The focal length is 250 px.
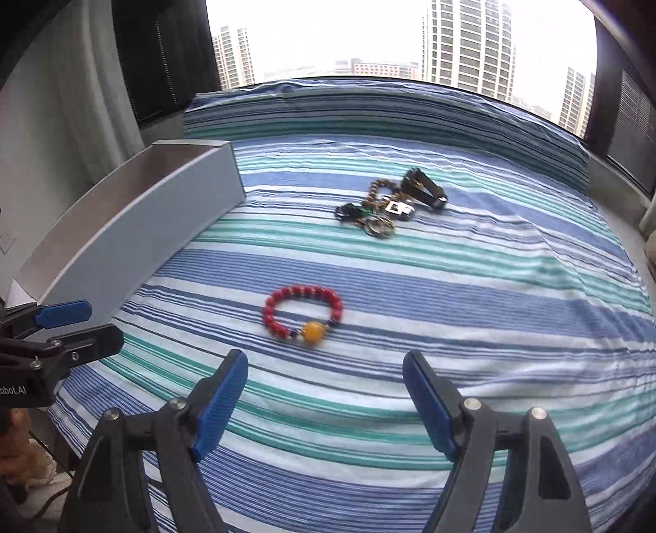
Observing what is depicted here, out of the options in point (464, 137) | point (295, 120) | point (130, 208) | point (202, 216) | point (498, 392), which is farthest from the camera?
point (295, 120)

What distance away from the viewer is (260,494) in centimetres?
13.5

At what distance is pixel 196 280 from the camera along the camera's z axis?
0.887ft

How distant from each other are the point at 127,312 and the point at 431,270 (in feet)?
1.211

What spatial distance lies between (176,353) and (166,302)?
73mm

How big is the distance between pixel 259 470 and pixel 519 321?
0.916ft

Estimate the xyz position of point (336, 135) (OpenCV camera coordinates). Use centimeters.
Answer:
(2.7, -34.4, 51.8)

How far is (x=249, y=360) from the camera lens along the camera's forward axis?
20.8 centimetres

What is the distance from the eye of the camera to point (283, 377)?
197 millimetres

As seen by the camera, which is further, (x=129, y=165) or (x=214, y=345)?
(x=129, y=165)

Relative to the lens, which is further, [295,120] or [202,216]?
[295,120]

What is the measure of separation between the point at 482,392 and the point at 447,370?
39mm

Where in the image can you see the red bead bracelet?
(302, 312)

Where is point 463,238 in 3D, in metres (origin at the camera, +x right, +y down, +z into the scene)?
(0.175, -0.056, 0.282)

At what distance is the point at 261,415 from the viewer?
0.177m

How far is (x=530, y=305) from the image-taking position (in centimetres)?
21.3

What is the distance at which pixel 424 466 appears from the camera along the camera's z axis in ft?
0.461

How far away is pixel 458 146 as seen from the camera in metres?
0.468

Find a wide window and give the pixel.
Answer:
(369, 37)
